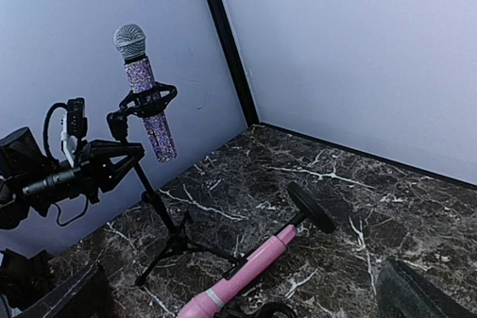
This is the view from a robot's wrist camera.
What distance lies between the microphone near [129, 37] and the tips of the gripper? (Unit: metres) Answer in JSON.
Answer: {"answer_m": 0.438}
